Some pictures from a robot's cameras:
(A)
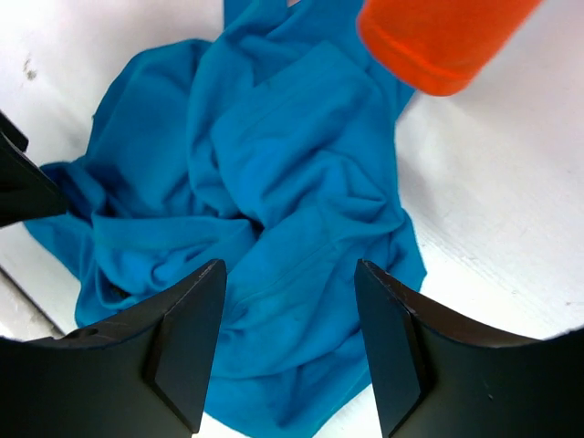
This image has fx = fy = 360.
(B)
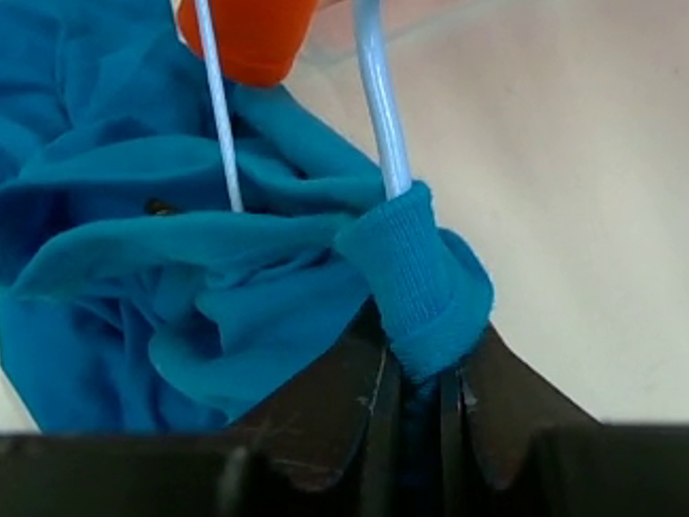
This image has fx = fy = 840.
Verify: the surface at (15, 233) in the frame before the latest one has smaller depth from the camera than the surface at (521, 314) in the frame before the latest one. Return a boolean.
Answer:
false
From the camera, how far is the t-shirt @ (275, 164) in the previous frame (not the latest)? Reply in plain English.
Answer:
The depth of the t-shirt @ (275, 164) in the previous frame (not the latest) is 8.6 inches.
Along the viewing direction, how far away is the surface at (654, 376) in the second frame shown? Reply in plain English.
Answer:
The range from the camera to the surface at (654, 376) in the second frame shown is 21.0 inches.
